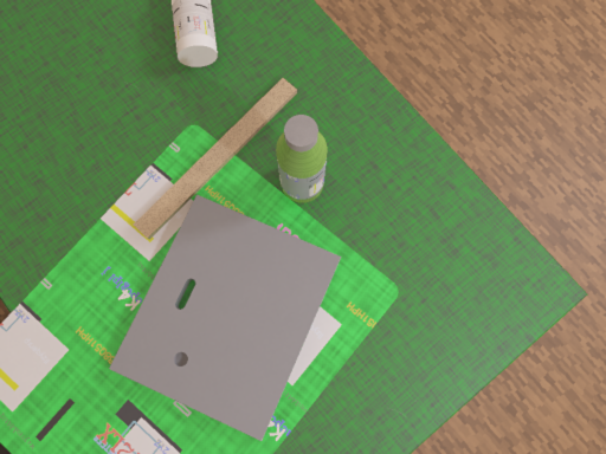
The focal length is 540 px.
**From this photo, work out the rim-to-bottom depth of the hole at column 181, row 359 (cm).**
0.8 centimeters

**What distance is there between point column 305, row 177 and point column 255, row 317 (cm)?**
16.0 centimeters

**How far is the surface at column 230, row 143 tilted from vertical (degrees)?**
89 deg

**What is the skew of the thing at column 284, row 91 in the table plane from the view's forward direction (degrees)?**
44 deg

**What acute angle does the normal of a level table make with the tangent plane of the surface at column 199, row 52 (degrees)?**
0 deg

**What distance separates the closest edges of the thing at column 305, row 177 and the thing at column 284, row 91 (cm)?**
5.6 centimeters

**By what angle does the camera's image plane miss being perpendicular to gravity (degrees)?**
13 deg

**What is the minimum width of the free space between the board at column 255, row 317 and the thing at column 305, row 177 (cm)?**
4.0 centimeters

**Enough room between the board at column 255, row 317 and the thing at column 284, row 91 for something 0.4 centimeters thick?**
yes

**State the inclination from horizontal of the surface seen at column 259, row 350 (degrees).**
0 deg

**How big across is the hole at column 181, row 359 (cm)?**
1.5 centimeters

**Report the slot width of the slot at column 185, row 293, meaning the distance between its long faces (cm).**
1.1 centimeters

